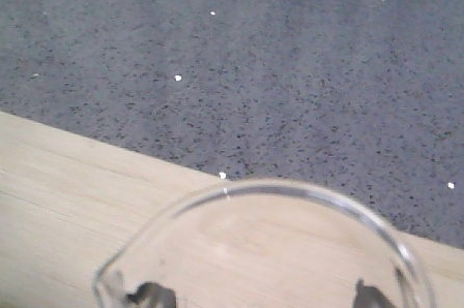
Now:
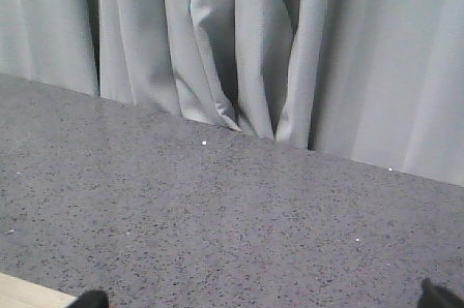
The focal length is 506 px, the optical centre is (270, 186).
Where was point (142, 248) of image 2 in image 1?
[196, 95]
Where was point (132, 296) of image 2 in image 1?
[184, 149]
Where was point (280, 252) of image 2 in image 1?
[376, 99]
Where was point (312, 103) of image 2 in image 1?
out of view
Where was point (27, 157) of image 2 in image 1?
out of view
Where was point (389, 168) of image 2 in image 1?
out of view
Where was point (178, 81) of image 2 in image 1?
out of view
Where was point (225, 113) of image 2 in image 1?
out of view
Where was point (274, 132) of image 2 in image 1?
out of view
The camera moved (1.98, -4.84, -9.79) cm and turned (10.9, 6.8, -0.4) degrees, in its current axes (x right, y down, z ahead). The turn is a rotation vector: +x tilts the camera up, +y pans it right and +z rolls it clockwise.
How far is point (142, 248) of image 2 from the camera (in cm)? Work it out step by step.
In image 1: (196, 95)
Lens distortion: small
With the camera's turn undone = (196, 95) rotated by (-10.9, -6.8, 0.4) degrees = (135, 191)
Disparity in y = 191 - 248 = -57 px
Pixels from centre = 191 - 186 = 5 px
Depth = (focal length * move down - pixels from centre * move ahead) / disparity = (506 * (-4.84) - 5 * (-9.79)) / (-57) = (-2449.04 - (-48.95)) / (-57) = -2400.09 / (-57) = 42.1 cm
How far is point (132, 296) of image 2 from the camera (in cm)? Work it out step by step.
In image 1: (184, 149)
Lens distortion: small
With the camera's turn undone = (184, 149) rotated by (-10.9, -6.8, 0.4) degrees = (120, 245)
Disparity in y = 245 - 296 = -51 px
Pixels from centre = 245 - 186 = 59 px
Depth = (focal length * move down - pixels from centre * move ahead) / disparity = (506 * (-4.84) - 59 * (-9.79)) / (-51) = (-2449.04 - (-577.61)) / (-51) = -1871.43 / (-51) = 36.7 cm
